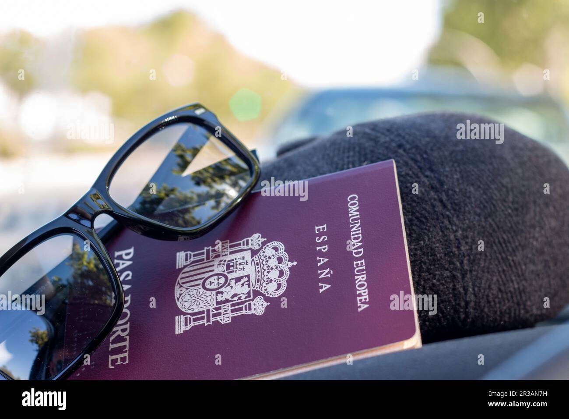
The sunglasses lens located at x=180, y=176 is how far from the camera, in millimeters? Roughly 269 mm.
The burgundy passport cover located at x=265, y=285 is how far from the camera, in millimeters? Roughly 238 mm.
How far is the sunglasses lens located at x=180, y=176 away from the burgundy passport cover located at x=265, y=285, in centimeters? Roughly 5.9 cm.
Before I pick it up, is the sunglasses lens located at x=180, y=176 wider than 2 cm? yes
